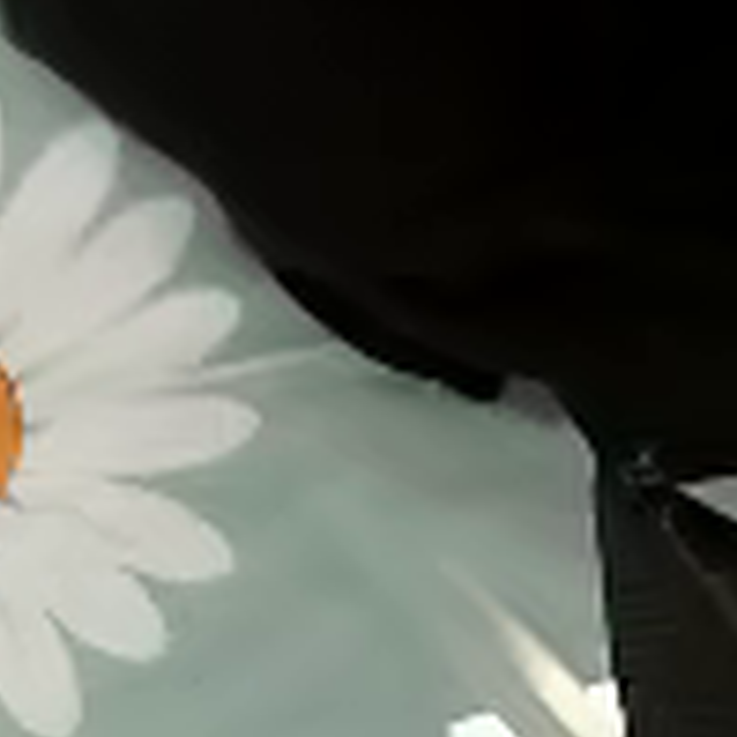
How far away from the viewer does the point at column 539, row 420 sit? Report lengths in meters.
0.339
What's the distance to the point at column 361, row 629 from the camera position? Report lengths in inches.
13.1
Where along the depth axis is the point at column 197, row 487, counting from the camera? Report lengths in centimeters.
31.5
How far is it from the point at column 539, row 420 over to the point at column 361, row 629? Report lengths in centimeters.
5.1
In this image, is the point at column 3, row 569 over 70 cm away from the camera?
no
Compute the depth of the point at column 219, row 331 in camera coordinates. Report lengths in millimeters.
312
